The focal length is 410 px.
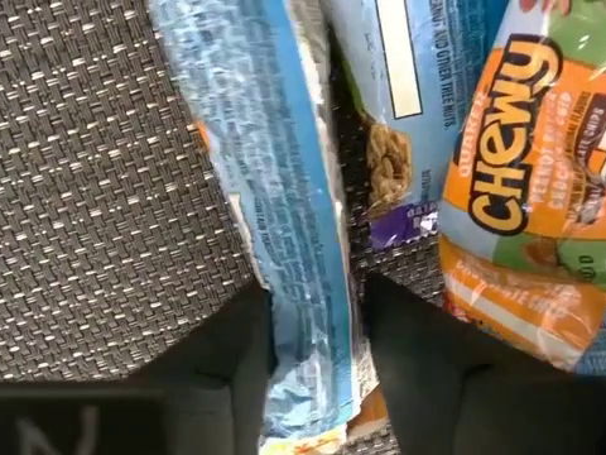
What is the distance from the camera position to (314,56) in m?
0.076

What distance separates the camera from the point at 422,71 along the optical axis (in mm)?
83

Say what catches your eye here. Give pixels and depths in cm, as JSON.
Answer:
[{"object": "light blue bar", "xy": [272, 164], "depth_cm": 7.9}, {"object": "green-orange bar", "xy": [530, 190], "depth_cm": 7.3}]

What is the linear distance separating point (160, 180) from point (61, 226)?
2.9cm

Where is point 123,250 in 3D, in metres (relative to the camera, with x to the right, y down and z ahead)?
(-0.048, 0.006, 0.107)

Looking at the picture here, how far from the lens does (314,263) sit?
0.086 meters

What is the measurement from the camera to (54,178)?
0.101 metres

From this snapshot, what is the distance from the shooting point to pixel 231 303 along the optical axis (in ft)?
0.277

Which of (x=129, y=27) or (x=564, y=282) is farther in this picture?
(x=129, y=27)

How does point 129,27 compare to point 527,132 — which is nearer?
point 527,132

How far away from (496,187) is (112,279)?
0.095 m

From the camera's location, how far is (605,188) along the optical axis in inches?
2.86

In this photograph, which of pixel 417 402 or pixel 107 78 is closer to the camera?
pixel 417 402

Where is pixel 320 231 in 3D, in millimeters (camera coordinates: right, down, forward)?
(3, 1, 84)

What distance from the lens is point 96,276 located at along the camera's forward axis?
0.108 metres

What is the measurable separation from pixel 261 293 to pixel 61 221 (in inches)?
2.26

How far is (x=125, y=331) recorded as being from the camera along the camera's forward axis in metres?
0.112

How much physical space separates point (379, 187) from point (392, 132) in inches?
0.52
